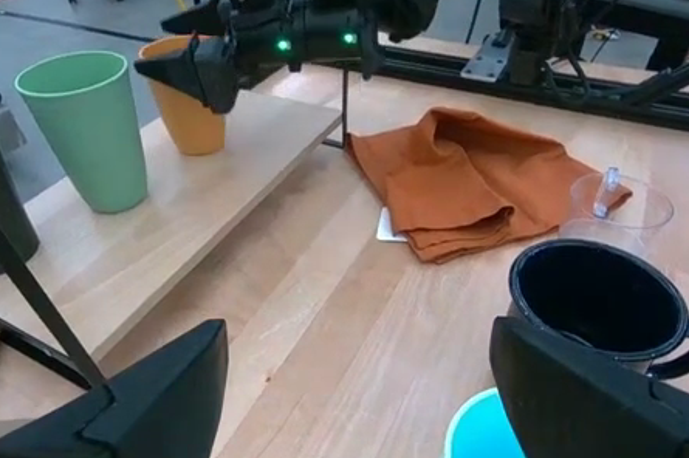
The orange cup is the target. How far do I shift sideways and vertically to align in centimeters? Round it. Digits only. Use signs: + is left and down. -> [13, -1]
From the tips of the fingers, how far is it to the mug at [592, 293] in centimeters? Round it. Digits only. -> 31
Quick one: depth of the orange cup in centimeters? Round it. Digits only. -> 50
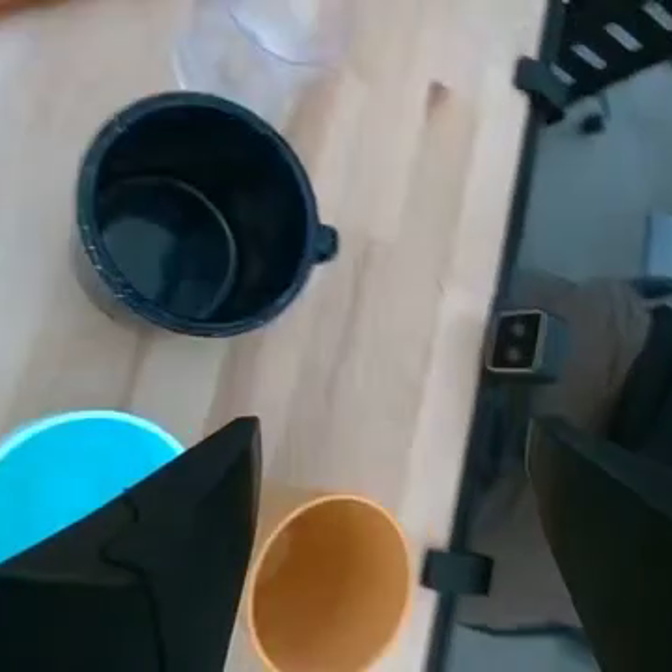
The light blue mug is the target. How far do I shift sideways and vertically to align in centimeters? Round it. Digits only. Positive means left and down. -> [12, 8]
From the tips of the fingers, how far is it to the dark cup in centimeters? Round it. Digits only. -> 26
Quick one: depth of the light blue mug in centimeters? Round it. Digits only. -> 25
